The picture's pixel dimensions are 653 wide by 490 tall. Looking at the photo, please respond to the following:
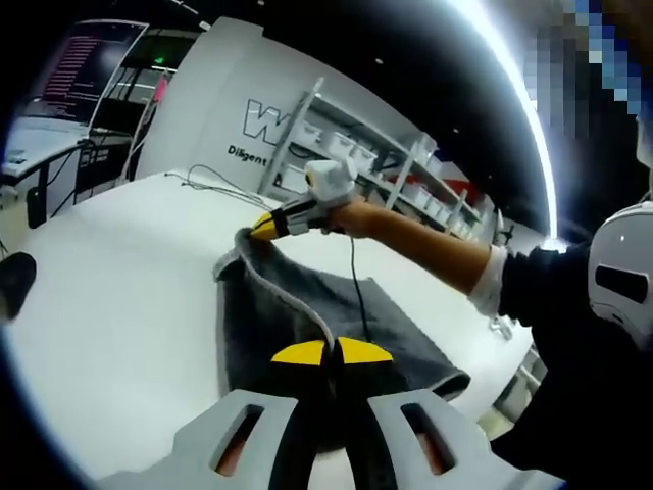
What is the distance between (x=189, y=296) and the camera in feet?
0.718

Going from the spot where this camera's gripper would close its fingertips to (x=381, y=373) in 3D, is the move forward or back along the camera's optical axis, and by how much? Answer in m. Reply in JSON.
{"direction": "back", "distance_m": 0.047}

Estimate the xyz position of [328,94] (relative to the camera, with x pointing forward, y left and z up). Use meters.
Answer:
(2.450, 0.043, 2.037)

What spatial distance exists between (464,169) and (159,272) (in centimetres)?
505.1

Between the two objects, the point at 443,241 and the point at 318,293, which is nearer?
the point at 443,241

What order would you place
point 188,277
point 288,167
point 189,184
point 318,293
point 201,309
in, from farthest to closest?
point 288,167, point 189,184, point 318,293, point 188,277, point 201,309

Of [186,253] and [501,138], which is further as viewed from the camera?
[501,138]

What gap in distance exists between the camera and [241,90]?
1.997 m

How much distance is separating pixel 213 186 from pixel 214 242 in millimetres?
572

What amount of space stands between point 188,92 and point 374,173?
2.765 meters

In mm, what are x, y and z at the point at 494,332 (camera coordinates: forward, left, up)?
(589, -610, -330)

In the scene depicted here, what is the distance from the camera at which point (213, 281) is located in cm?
27.3

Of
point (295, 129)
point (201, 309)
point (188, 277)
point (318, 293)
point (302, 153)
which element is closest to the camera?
point (201, 309)

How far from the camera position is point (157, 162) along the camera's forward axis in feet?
5.792

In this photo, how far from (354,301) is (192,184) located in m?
0.735

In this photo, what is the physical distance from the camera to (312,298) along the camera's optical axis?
0.347m

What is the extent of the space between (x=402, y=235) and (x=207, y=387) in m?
0.323

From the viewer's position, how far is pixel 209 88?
169.3 cm

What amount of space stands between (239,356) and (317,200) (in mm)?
255

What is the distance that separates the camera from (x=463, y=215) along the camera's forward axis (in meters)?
4.118

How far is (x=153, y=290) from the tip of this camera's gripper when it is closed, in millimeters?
219

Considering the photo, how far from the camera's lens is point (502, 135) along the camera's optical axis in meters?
2.024

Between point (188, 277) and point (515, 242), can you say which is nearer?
point (188, 277)

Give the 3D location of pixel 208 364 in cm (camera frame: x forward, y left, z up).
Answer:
(15.3, 11.2, -11.1)

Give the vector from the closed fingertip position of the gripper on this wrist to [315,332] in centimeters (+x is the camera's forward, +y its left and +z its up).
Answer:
(-0.2, 0.7, -0.2)

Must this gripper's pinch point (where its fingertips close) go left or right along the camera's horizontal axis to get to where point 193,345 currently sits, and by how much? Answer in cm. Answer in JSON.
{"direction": "left", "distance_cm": 13.1}

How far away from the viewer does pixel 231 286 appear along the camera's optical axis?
27.8 centimetres
